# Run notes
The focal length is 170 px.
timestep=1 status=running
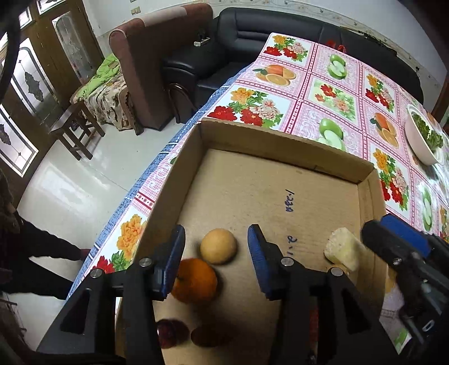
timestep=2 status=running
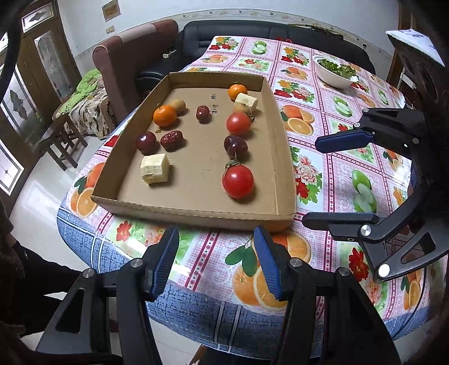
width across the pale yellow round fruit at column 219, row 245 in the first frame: 0.029 meters
